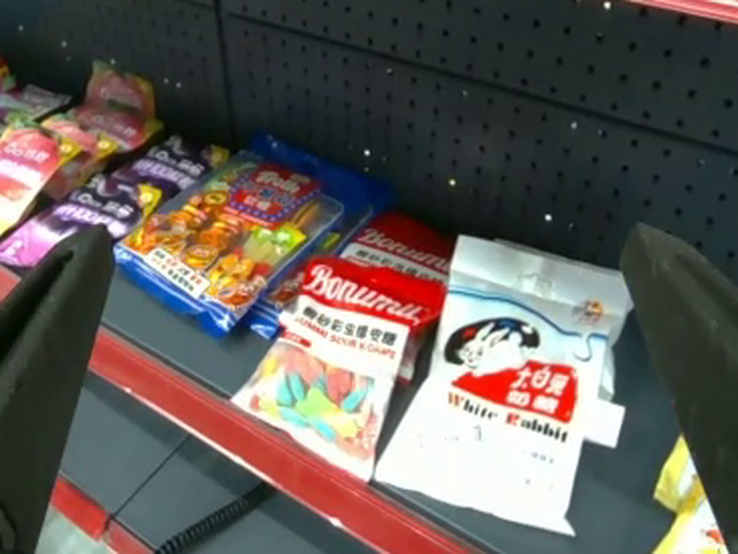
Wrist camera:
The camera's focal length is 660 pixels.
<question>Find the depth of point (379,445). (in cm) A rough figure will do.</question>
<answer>I'd estimate 51 centimeters.</answer>
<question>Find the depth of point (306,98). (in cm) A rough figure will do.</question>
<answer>I'd estimate 70 centimeters.</answer>
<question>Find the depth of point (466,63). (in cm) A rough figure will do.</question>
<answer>I'd estimate 58 centimeters.</answer>
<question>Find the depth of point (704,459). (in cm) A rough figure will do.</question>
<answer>I'd estimate 11 centimeters.</answer>
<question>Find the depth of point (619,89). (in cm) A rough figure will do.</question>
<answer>I'd estimate 53 centimeters.</answer>
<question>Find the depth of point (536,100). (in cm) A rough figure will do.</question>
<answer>I'd estimate 57 centimeters.</answer>
